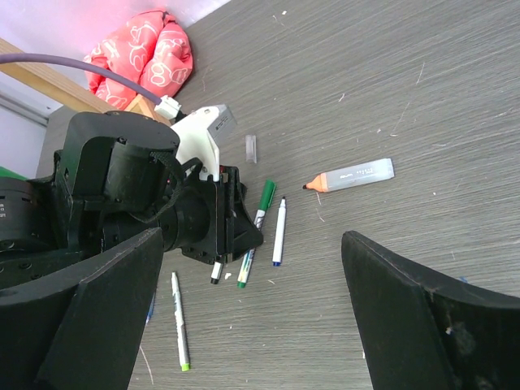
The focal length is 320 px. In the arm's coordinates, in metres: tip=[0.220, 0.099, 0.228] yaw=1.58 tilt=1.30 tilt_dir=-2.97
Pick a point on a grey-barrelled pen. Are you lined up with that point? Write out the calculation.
Grey-barrelled pen: at (179, 317)
Where the gripper would land if it went straight down: (364, 285)
Error right in the image: about -0.244 m
Error up in the image: about -0.028 m
Image right, in the arm's axes = (cos(yaw), sin(yaw)) = (cos(1.58), sin(1.58)) = (-0.009, 1.000)
Image up, in the arm's axes = (-sin(yaw), cos(yaw)) = (-1.000, -0.009)
Move = error right * image right + error up * image up = -0.244 * (-0.009, 1.000) + (-0.028) * (-1.000, -0.009) = (0.030, -0.244) m
Target = tip + move = (0.220, 0.099) + (0.030, -0.244) = (0.250, -0.145) m
Length of the move = sqrt(0.030^2 + (-0.244)^2) = 0.246 m
Lined up (within 0.02 m)? 0.246 >= 0.02, so no
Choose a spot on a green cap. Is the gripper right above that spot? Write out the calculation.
Green cap: at (268, 194)
Where the gripper would land if it went straight down: (364, 285)
Error right in the image: about -0.104 m
Error up in the image: about 0.119 m
Image right, in the arm's axes = (cos(yaw), sin(yaw)) = (cos(1.58), sin(1.58)) = (-0.009, 1.000)
Image up, in the arm's axes = (-sin(yaw), cos(yaw)) = (-1.000, -0.009)
Move = error right * image right + error up * image up = -0.104 * (-0.009, 1.000) + 0.119 * (-1.000, -0.009) = (-0.118, -0.105) m
Target = tip + move = (0.220, 0.099) + (-0.118, -0.105) = (0.102, -0.006) m
Length of the move = sqrt((-0.118)^2 + (-0.105)^2) = 0.158 m
Lined up (within 0.02 m)? 0.158 >= 0.02, so no
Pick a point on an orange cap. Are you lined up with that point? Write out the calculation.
Orange cap: at (318, 184)
Where the gripper would land if it went straight down: (364, 285)
Error right in the image: about -0.036 m
Error up in the image: about 0.115 m
Image right, in the arm's axes = (cos(yaw), sin(yaw)) = (cos(1.58), sin(1.58)) = (-0.009, 1.000)
Image up, in the arm's axes = (-sin(yaw), cos(yaw)) = (-1.000, -0.009)
Move = error right * image right + error up * image up = -0.036 * (-0.009, 1.000) + 0.115 * (-1.000, -0.009) = (-0.115, -0.037) m
Target = tip + move = (0.220, 0.099) + (-0.115, -0.037) = (0.105, 0.062) m
Length of the move = sqrt((-0.115)^2 + (-0.037)^2) = 0.121 m
Lined up (within 0.02 m)? 0.121 >= 0.02, so no
